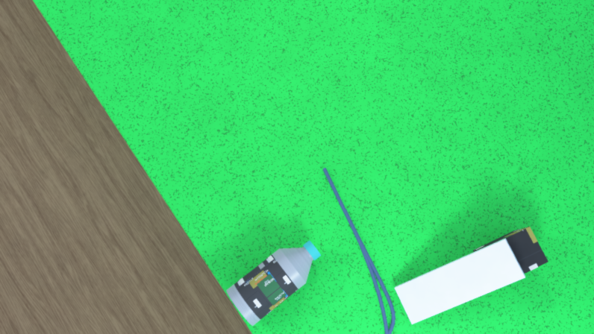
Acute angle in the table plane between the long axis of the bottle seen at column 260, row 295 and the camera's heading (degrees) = 52
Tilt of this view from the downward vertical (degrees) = 12
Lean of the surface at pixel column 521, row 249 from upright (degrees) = 90
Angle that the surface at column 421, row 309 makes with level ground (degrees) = 25
